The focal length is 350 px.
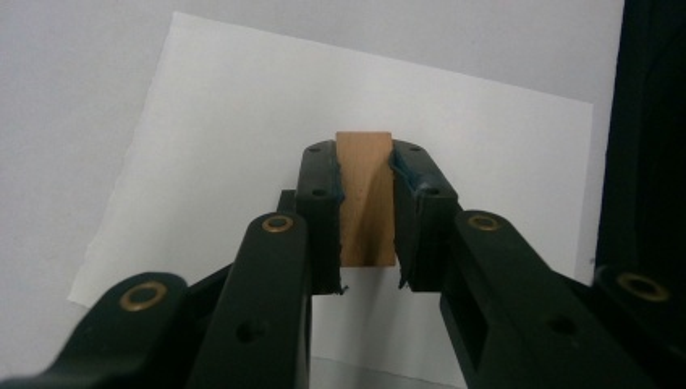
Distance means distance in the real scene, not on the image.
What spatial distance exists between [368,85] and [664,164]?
0.104m

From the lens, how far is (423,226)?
0.083 m

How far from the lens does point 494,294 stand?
5.9 cm

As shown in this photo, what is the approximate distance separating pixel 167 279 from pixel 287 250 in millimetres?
22

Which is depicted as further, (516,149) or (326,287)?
(516,149)

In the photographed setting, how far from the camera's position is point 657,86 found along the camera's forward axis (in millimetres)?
122

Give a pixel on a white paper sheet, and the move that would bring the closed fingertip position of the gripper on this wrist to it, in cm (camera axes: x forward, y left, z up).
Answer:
(225, 122), offset (0.9, 4.4, 1.9)

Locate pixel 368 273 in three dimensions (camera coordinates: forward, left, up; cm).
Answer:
(10.6, -0.7, -2.4)

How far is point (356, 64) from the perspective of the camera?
0.121 m

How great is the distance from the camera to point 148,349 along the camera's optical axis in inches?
1.96

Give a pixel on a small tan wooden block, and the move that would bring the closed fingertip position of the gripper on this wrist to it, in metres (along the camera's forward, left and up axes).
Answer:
(366,201), offset (-0.006, -0.002, -0.007)

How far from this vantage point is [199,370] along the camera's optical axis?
0.150 feet

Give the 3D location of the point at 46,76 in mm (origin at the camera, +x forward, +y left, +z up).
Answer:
(118, 101, 40)

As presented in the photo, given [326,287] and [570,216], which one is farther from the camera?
[570,216]

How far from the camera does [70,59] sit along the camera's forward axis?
0.391 ft

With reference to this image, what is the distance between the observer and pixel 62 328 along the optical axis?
4.22 inches

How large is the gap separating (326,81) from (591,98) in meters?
0.092

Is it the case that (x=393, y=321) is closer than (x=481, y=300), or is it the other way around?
(x=481, y=300)

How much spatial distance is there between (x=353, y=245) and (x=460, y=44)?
0.080 meters
